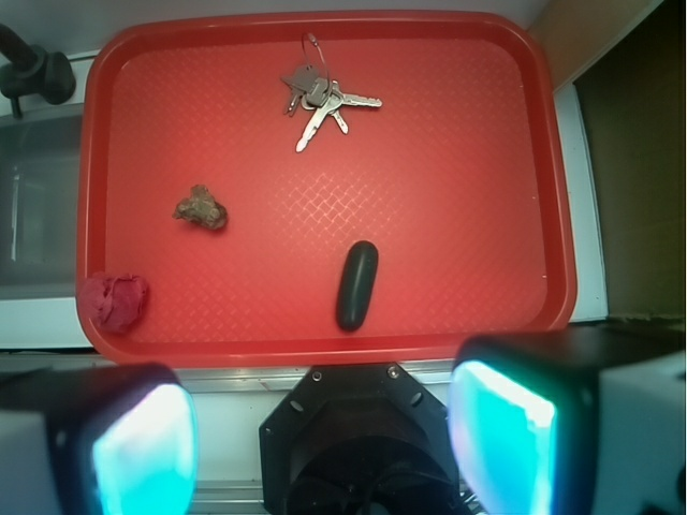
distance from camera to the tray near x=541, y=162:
295 millimetres
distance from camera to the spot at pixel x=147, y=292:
291 millimetres
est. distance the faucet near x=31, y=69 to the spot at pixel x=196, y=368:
303 millimetres
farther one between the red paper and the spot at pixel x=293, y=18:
the spot at pixel x=293, y=18
